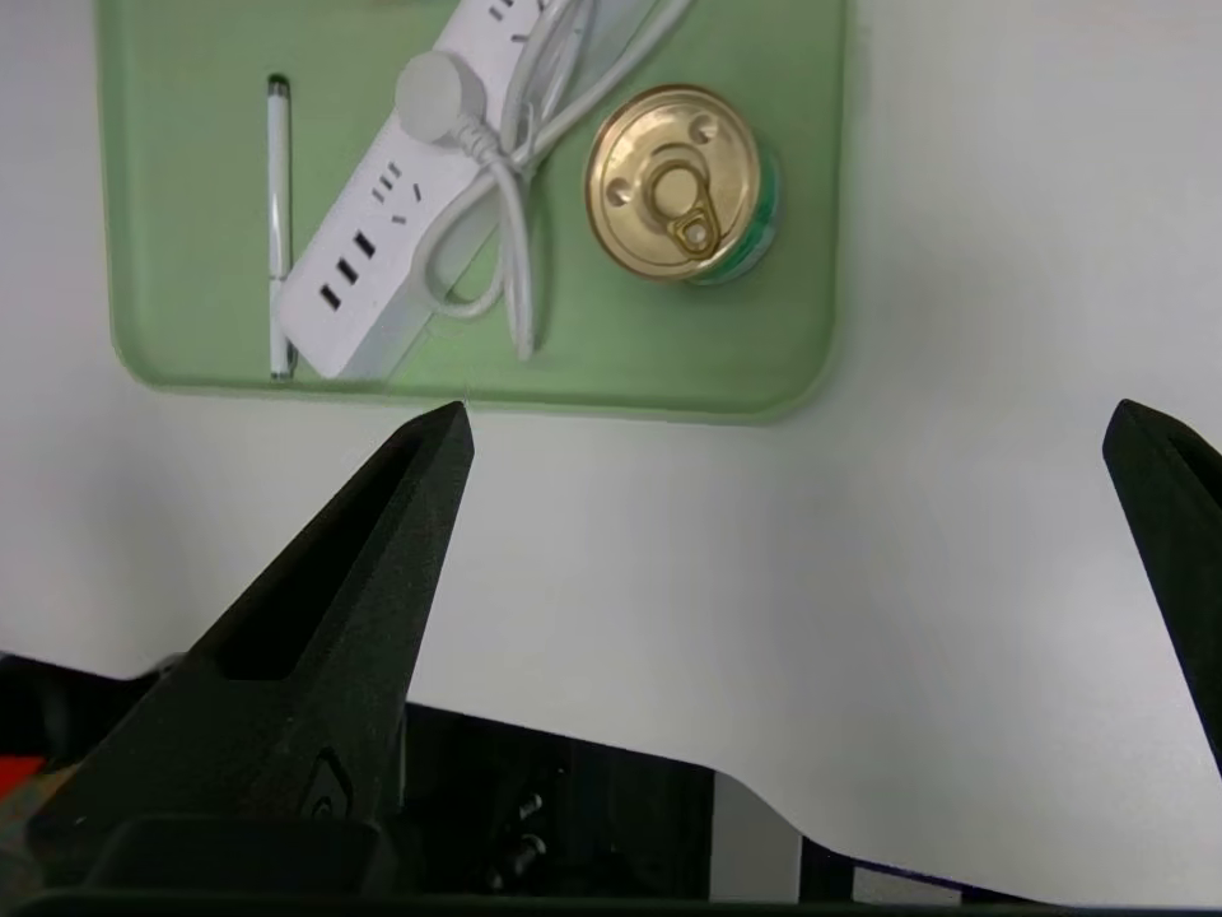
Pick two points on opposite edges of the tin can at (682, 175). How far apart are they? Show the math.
Physical size: about 6.4 cm
Edges: (682, 85), (682, 280)
Size in the image = 280 - 85 = 195 px
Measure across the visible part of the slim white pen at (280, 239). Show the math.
Physical size: about 13.9 cm
Edges: (279, 76), (282, 378)
Size in the image = sqrt((282 - 279)^2 + (378 - 76)^2) = 302 px
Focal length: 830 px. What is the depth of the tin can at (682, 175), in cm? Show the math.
Depth = focal length * physical size / size in the image = 830 * 6.4 / 195 = 27.2 cm
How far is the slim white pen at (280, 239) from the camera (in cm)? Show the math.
Depth = focal length * physical size / size in the image = 830 * 13.9 / 302 = 38.2 cm
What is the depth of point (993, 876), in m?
0.30
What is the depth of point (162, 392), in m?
0.43
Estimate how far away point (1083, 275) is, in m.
0.27
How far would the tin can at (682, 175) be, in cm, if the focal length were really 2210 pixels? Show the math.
Depth = focal length * physical size / size in the image = 2210 * 6.4 / 195 = 72.5 cm
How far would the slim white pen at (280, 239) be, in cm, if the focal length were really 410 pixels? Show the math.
Depth = focal length * physical size / size in the image = 410 * 13.9 / 302 = 18.9 cm
